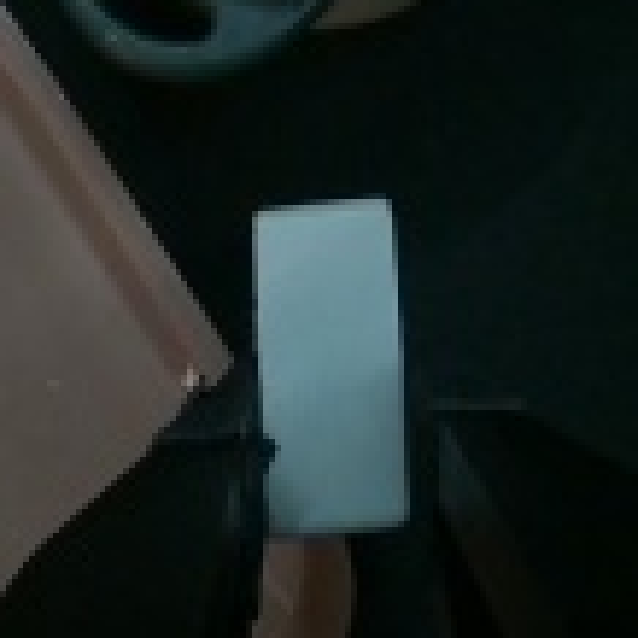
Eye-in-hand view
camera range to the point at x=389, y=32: 0.213 m.
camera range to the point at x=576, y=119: 0.214 m.
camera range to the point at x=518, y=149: 0.213 m.
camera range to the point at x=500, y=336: 0.211 m.
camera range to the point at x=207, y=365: 0.195 m.
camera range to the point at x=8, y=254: 0.205 m.
